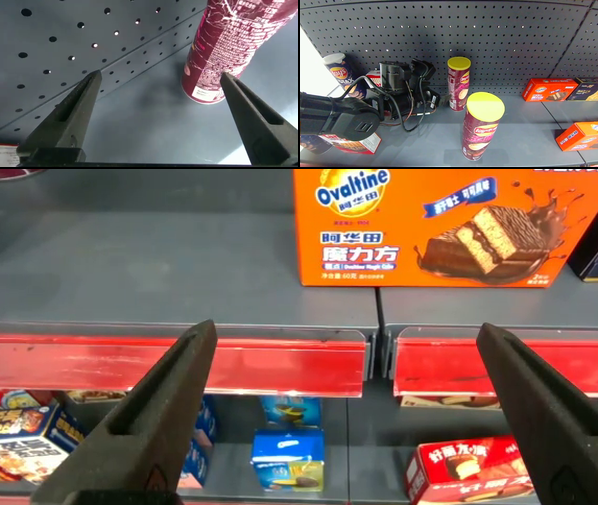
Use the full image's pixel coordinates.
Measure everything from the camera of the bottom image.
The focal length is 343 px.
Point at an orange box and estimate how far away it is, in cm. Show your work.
Position in the image: (442, 218)
Endpoints: (295, 221), (591, 221)
Span in the image = 591 - 295 = 296 px
Actual span ~ 17.1 cm
Distance from the camera = focal length * actual span / span in the image = 343 * 17.1 / 296 = 19.8 cm
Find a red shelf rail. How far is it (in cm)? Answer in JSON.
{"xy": [254, 364], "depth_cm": 21.6}
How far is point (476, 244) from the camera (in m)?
0.21
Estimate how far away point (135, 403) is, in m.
0.08
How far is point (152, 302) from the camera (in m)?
0.23
